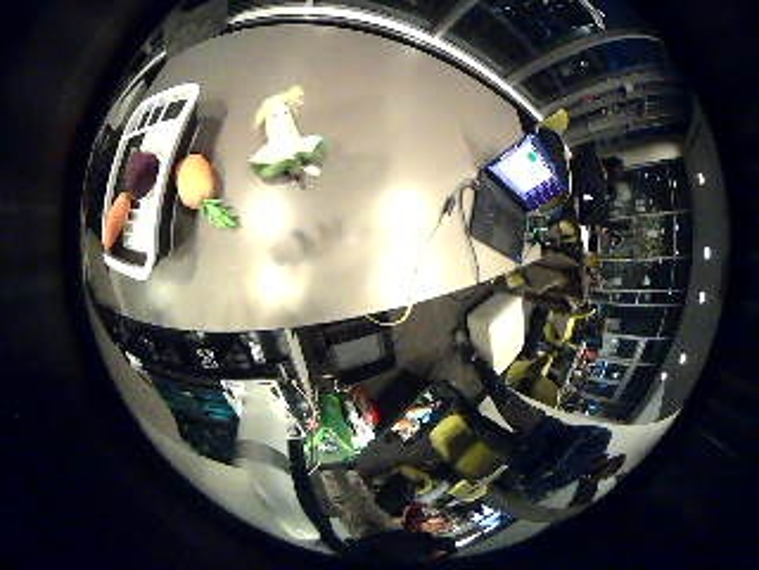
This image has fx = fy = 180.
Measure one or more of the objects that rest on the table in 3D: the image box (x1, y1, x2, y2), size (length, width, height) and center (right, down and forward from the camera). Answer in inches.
- green leaf: [251, 159, 299, 180], [3.6, 1.3, 1.9], [-8.6, -8.0, 10.9] in

